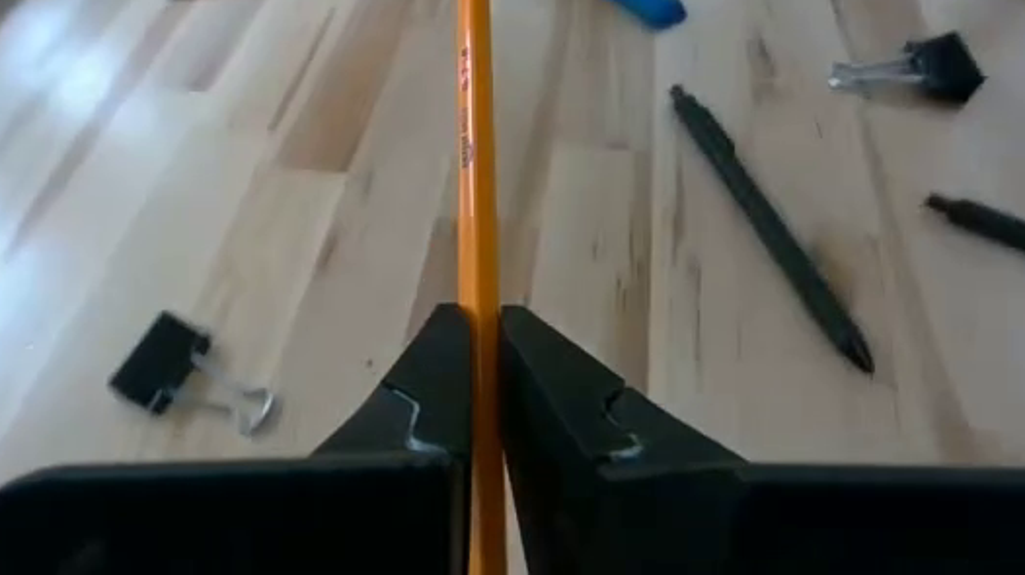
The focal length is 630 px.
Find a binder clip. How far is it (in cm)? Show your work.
Location: (172, 349)
Opposite edges: (138, 345), (252, 434)
Size in the image = sqrt((252 - 138)^2 + (434 - 345)^2) = 145 px
True size ≈ 5.4 cm
Distance = focal length * true size / size in the image = 630 * 5.4 / 145 = 23.5 cm
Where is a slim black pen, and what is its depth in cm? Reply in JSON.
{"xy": [821, 303], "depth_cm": 22.6}
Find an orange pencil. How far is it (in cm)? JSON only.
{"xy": [474, 117], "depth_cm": 11.7}
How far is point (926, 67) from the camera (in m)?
0.287
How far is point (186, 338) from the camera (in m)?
0.235
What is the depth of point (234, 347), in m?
0.242
